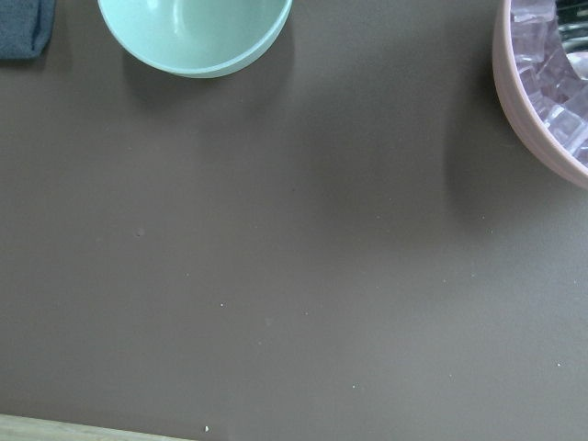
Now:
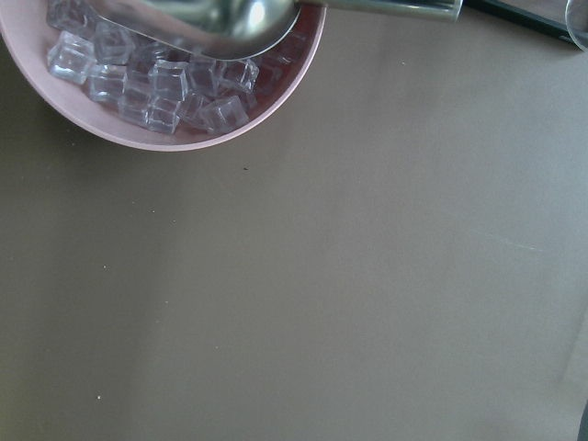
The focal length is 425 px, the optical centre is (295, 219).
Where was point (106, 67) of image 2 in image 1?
out of view
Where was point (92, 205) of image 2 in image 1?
[529, 295]
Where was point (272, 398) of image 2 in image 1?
out of view
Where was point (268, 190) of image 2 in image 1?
out of view
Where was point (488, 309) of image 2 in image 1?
out of view
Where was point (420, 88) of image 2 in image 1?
out of view
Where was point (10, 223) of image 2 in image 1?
[442, 335]
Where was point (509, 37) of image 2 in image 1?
out of view
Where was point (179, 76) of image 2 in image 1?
out of view
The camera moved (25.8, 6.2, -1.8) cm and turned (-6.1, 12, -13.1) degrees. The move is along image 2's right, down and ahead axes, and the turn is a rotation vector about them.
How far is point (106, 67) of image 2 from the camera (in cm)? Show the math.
Same point in image 1: out of view, so can't triangulate
Estimated depth ≈ 29.3 cm
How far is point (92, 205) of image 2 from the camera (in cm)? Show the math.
Same point in image 1: (529, 295)
Lens distortion: small
With the camera's turn undone = (529, 295) rotated by (6.1, -12, 13.1) degrees = (406, 281)
Parallax in x = 406 - 92 = 314 px
Pixels from centre = 406 - 295 = 111 px
Depth = (focal length × move right - pixels from centre × move ahead) / parallax = (425 × 25.8 - 111 × (-1.8)) / 314 = (10965 - (-199.8)) / 314 = 11164.8 / 314 = 35.6 cm
